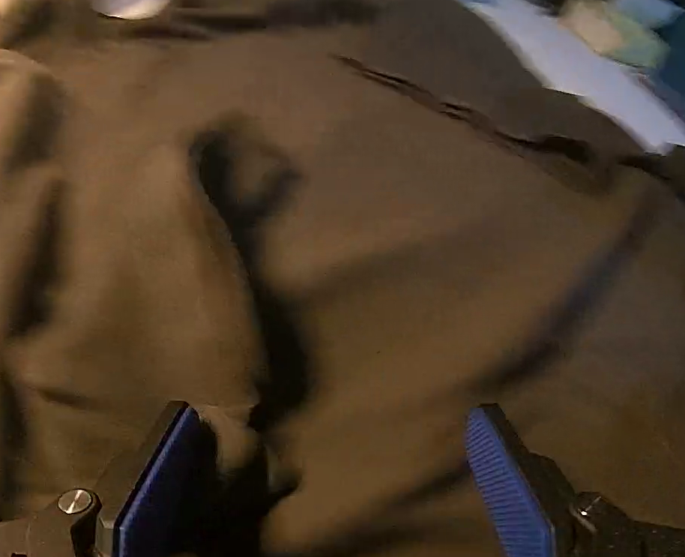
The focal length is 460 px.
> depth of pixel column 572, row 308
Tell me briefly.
18.9 centimeters.
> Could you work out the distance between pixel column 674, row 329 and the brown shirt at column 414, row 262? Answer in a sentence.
They're about 15.9 centimeters apart.
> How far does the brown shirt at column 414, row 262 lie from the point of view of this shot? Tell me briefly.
Close to 18.5 centimeters.
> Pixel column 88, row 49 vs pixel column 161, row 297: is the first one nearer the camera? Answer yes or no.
no
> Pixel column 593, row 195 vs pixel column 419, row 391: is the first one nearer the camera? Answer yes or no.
no
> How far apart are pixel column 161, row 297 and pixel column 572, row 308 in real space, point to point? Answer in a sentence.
It's about 16.8 centimeters.
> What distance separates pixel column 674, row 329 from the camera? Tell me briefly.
Around 20.6 centimeters.
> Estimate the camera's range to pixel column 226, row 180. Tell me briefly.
Roughly 18.1 centimeters from the viewpoint.
